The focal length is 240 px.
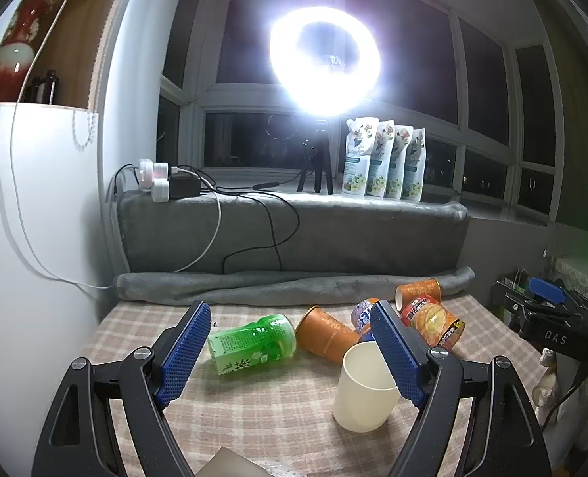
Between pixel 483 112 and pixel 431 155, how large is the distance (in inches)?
25.79

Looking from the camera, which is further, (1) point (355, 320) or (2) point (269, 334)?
(1) point (355, 320)

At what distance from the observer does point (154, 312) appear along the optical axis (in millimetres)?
391

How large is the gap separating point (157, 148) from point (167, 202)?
2.230 ft

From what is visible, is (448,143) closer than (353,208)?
No

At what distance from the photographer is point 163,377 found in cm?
6.4

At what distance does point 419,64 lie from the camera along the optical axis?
106.7 centimetres

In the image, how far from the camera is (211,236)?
455mm

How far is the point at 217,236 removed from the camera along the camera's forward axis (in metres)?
0.457

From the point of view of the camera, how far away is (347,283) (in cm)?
47.8

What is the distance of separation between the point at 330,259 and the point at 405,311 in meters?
0.195

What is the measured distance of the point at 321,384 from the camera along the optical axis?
29.0 centimetres

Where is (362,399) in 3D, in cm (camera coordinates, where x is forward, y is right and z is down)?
(19.1, 6.6, 15.5)

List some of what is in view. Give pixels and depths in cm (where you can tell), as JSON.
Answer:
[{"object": "white wall", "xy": [41, 250]}, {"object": "green bottle", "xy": [252, 343], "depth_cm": 29.1}, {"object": "orange cup", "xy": [325, 333], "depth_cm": 31.8}, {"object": "cream cup", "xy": [365, 389], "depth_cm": 18.6}]

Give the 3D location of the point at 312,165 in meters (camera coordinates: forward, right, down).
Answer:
(0.527, 0.041, -0.162)

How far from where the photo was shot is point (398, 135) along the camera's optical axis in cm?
63.5

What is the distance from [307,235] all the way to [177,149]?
0.884 m

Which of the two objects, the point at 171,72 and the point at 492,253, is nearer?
the point at 492,253
